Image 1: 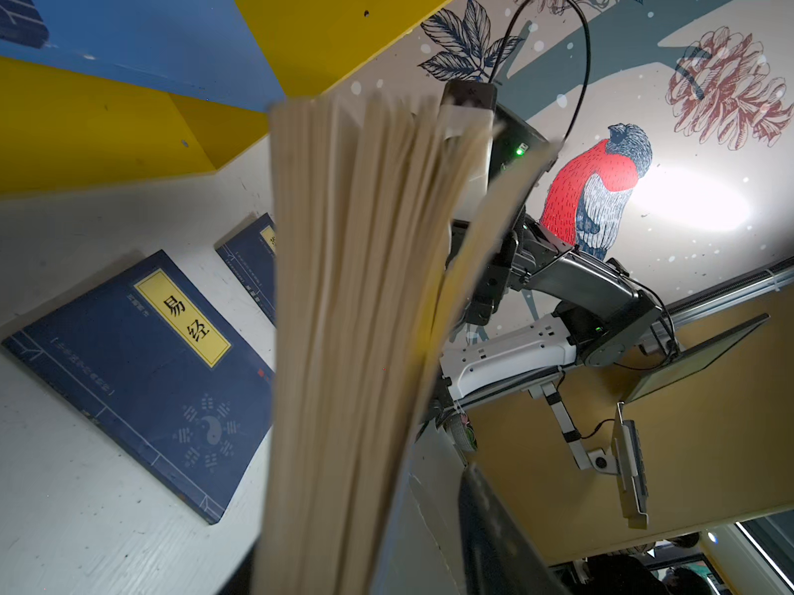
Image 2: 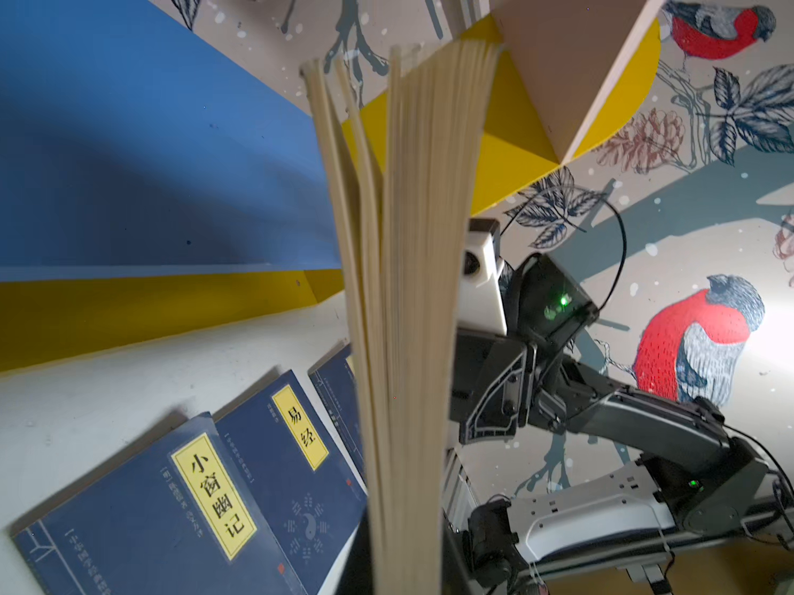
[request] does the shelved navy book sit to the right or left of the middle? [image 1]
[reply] Left.
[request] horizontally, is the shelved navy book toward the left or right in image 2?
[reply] Left.
